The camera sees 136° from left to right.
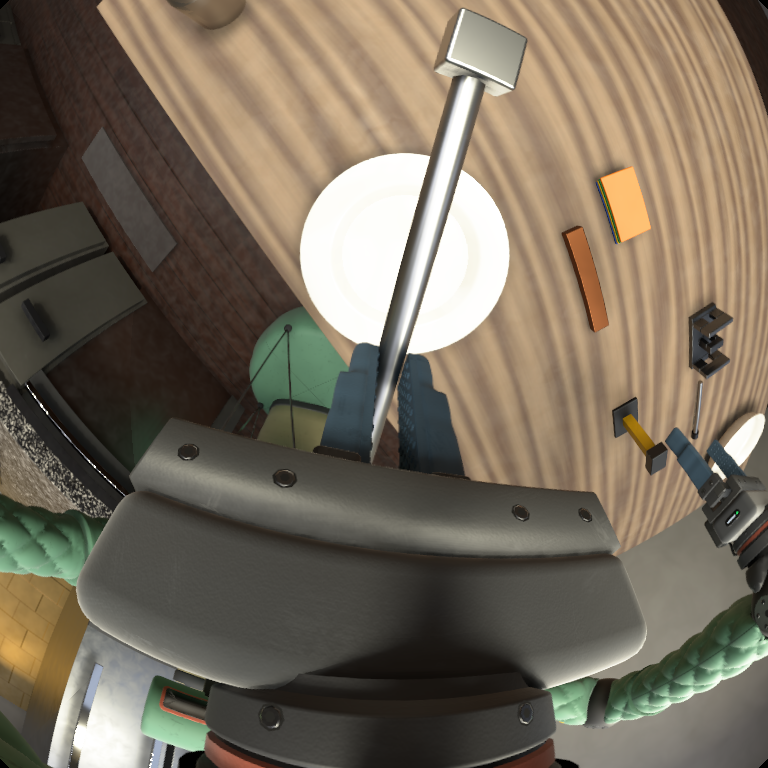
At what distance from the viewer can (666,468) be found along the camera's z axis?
60.5 cm

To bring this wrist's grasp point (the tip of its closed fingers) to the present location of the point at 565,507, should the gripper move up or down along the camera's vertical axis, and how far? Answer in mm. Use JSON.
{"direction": "down", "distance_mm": 38}

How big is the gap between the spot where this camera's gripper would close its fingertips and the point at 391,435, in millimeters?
1463

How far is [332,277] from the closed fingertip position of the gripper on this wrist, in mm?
272

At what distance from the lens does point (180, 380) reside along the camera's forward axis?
1222 millimetres

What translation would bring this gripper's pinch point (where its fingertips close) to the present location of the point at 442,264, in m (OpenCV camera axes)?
(0.071, -0.142, 0.230)

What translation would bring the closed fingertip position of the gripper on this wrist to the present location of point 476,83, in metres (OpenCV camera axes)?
(0.032, -0.104, -0.072)

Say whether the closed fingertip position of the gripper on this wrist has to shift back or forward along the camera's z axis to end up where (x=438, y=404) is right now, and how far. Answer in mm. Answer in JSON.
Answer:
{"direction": "back", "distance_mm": 37}

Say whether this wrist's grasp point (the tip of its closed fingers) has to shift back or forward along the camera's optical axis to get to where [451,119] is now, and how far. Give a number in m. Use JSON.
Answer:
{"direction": "back", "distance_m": 0.062}

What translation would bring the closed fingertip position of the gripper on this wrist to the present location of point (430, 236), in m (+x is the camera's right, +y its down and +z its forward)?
(0.016, -0.049, -0.037)

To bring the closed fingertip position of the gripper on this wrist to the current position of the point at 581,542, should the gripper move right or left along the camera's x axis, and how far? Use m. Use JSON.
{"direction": "right", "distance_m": 0.043}

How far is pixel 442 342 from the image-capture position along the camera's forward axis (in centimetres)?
42.7

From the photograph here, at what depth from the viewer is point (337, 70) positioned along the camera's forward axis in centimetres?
25.2

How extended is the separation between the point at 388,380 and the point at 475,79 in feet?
0.448

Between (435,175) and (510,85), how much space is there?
5.0cm

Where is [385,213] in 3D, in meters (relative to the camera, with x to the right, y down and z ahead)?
(0.002, -0.204, 0.350)

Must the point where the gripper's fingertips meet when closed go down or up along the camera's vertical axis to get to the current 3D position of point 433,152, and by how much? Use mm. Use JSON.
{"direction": "up", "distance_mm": 80}

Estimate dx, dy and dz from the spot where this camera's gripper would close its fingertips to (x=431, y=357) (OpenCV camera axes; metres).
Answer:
(0.066, -0.030, 0.307)

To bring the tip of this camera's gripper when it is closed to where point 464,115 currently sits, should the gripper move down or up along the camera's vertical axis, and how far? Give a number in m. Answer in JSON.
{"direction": "up", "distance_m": 0.091}
